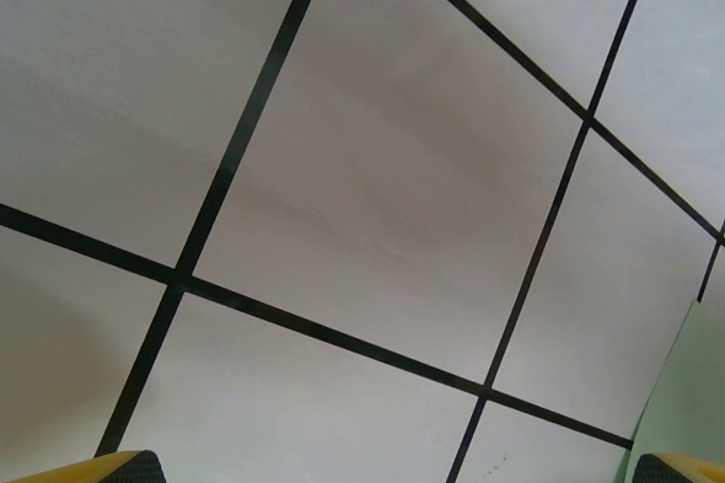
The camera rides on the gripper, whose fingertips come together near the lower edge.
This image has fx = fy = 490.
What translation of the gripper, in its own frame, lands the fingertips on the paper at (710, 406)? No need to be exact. Go 0.15m to the right, 0.08m down and 0.12m forward.
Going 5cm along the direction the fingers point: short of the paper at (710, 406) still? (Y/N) Y
